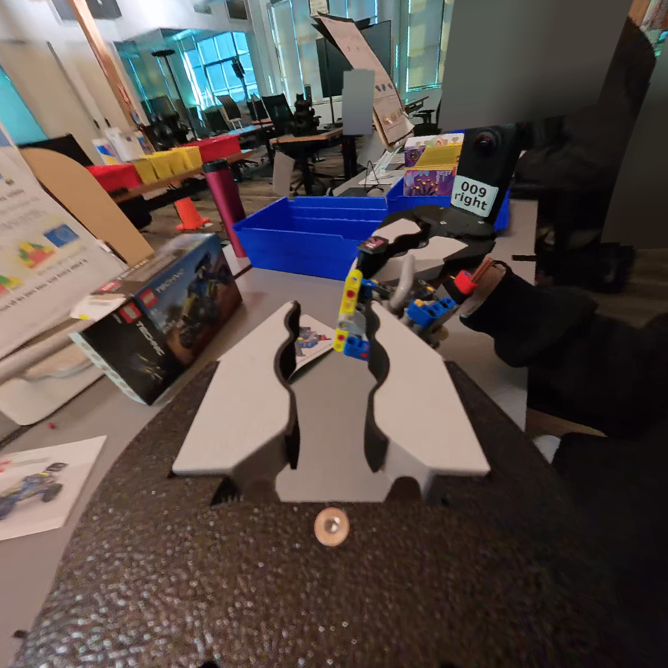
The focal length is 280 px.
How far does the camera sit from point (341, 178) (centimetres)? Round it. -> Roughly 409 cm.
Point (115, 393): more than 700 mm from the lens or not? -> No.
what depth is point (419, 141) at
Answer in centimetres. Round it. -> Roughly 65 cm.
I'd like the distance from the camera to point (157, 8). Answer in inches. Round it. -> Roughly 190 in.
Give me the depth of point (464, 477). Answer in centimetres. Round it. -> Roughly 6 cm.
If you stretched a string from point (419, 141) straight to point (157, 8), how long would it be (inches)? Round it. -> Roughly 290 in.
